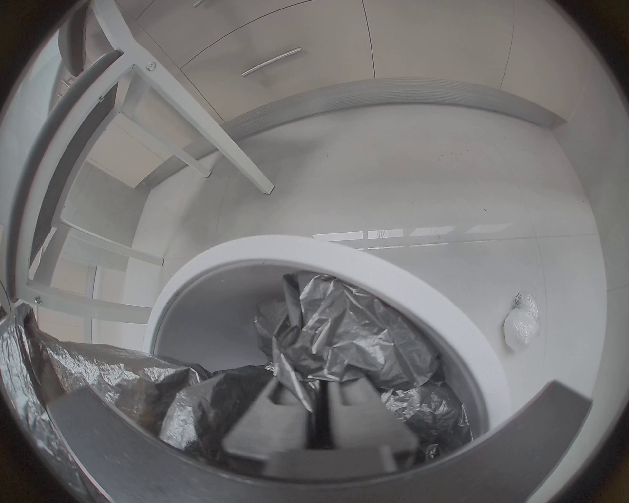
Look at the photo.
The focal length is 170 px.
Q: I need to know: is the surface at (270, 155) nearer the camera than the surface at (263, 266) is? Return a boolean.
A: False
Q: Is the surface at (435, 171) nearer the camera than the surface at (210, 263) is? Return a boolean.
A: False
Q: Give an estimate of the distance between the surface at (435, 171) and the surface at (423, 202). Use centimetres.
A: Roughly 9.0cm.
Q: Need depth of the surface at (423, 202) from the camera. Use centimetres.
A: Roughly 29.3cm.
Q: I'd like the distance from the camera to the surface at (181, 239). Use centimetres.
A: Roughly 49.0cm.
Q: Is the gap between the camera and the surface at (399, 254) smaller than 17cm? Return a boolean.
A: False
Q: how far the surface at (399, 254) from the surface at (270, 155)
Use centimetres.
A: Roughly 44.4cm.
